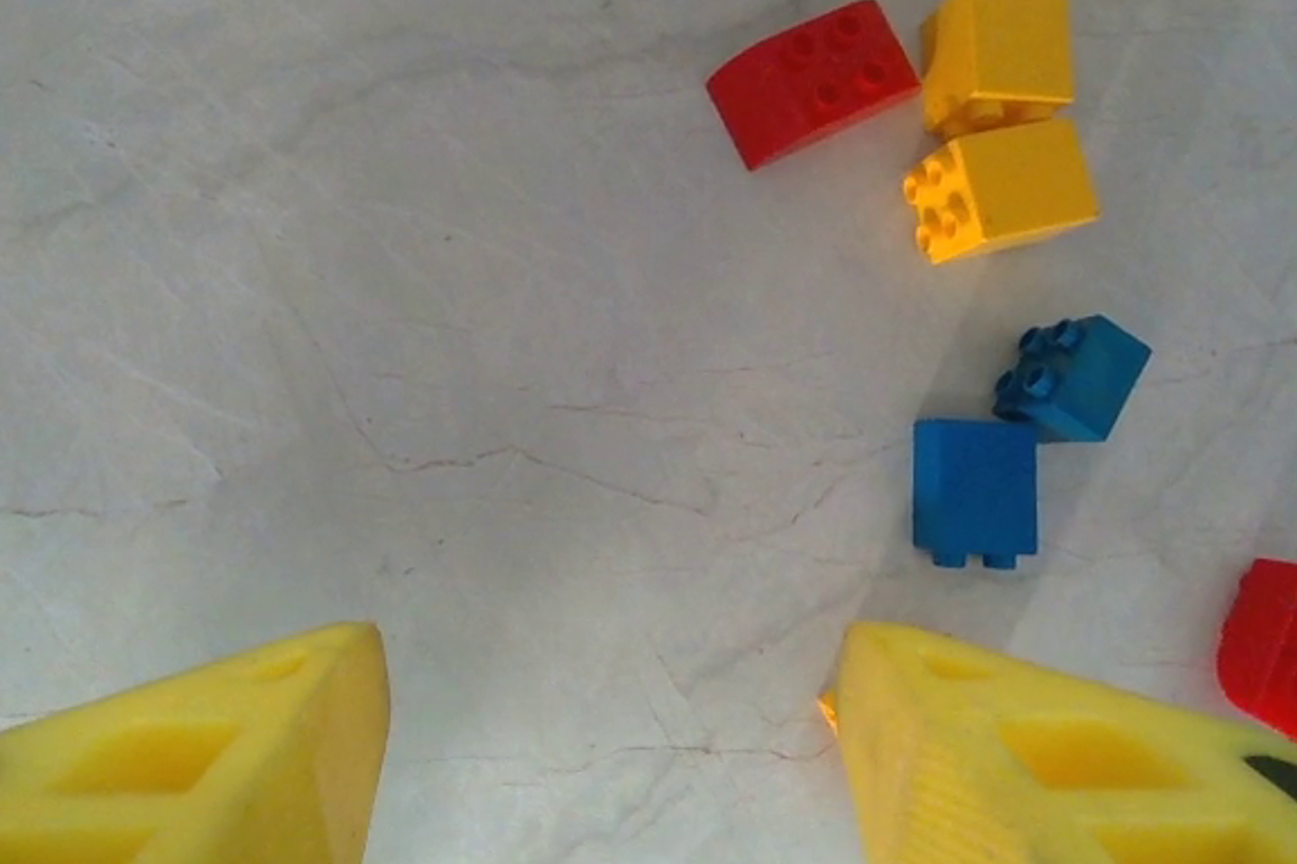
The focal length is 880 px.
is the yellow brick at (995, 189) more than 0.83 in across

yes

At a 0.9 in opening, is the red lego at (826, 75) narrow enough for the gripper fingers?

no

The spot occupied by the yellow brick at (995, 189) is where the red lego at (826, 75) needs to end up; what move in the camera's left/right, up/down and forward/back directions gets it there?

right 1.8 in / down 1.4 in / back 0.5 in

